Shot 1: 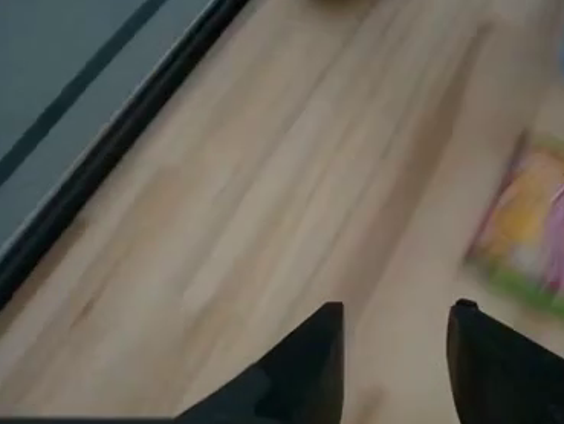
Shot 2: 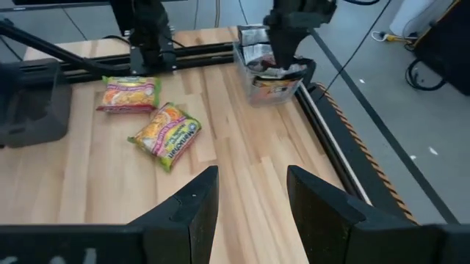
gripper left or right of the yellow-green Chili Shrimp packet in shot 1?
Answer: Left
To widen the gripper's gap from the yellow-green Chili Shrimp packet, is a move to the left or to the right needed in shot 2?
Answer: Right
